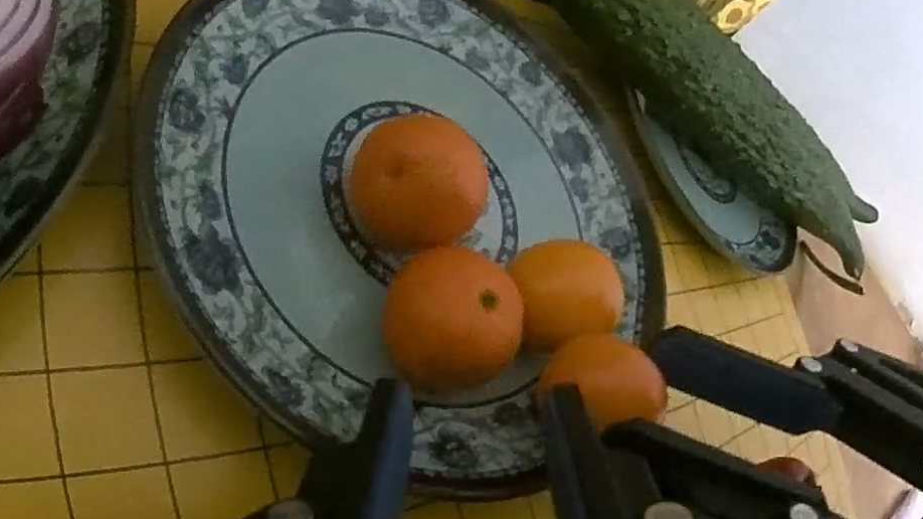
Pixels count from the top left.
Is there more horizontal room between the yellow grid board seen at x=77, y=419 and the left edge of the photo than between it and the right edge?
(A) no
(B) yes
A
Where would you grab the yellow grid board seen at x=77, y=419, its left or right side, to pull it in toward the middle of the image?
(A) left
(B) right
B
